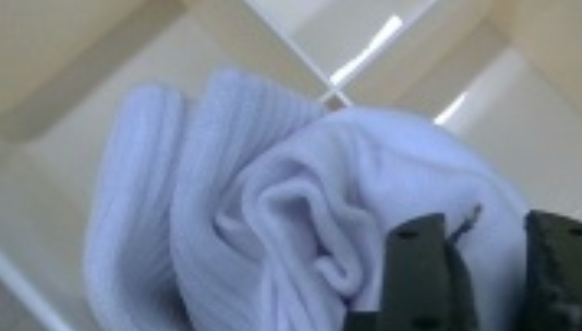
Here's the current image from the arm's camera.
The depth of pixel (67,306) is 11.8 cm.
Pixel (27,270) has a depth from the camera of 11.7 cm.
From the look of it, pixel (358,83) is 15.4 cm from the camera.
